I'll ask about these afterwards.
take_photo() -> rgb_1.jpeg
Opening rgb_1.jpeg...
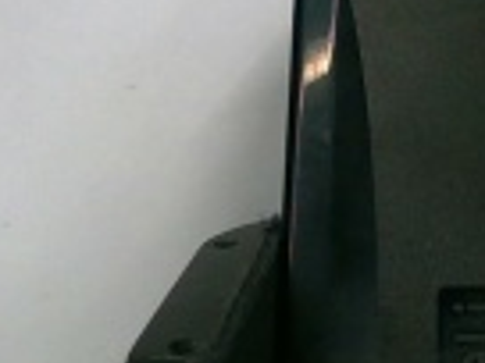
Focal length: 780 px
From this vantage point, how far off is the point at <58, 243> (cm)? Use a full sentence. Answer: The depth of the point at <58, 243> is 15.5 cm.
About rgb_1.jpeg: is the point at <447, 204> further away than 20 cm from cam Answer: No.
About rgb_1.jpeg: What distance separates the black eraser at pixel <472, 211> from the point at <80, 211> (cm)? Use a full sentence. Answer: Taking depth into account, the black eraser at pixel <472, 211> and the point at <80, 211> are 9.3 cm apart.
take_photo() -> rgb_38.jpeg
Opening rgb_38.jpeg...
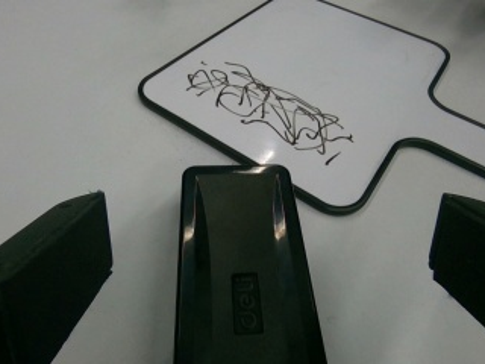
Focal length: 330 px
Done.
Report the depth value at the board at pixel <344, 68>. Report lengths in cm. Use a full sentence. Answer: The range from the camera to the board at pixel <344, 68> is 24.6 cm.
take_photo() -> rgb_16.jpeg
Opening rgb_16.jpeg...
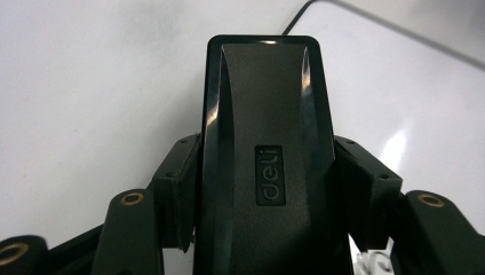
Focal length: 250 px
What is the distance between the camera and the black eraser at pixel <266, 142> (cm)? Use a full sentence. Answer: As far as I can tell, the black eraser at pixel <266, 142> is 8.2 cm from the camera.
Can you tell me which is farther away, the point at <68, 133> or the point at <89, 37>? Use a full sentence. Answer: Of the pair the point at <68, 133> and the point at <89, 37>, the one farther out is the point at <89, 37>.
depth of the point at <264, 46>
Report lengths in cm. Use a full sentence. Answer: The point at <264, 46> appears at a camera distance of 9.4 cm.
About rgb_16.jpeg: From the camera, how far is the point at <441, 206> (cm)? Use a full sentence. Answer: The z-distance from the camera to the point at <441, 206> is 6.1 cm.
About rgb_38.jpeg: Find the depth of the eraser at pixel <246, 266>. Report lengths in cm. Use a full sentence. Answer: The scene depth at the eraser at pixel <246, 266> is 12.5 cm.
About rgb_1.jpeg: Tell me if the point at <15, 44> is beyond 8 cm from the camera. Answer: Yes.
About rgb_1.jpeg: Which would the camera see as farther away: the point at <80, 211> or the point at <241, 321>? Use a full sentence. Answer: Between the point at <241, 321> and the point at <80, 211>, the one that lies farther from the camera is the point at <80, 211>.
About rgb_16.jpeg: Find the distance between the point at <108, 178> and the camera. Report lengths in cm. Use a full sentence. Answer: The picture puts the point at <108, 178> at a depth of 14.3 cm.
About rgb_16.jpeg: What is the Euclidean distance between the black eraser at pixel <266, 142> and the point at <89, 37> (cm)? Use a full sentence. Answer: The distance separating the black eraser at pixel <266, 142> and the point at <89, 37> is roughly 17.7 cm.
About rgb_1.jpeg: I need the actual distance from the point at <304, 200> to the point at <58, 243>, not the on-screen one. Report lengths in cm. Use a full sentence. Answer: The vector from the point at <304, 200> to the point at <58, 243> has a length of 8.0 cm.
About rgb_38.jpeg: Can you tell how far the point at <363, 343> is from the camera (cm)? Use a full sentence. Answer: The point at <363, 343> has a depth from the camera of 13.6 cm.
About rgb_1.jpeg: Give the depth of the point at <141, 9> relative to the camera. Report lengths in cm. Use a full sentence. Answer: As far as I can tell, the point at <141, 9> is 16.8 cm from the camera.
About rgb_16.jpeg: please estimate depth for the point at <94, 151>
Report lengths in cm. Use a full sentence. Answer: The point at <94, 151> lies at roughly 14.9 cm from the camera.
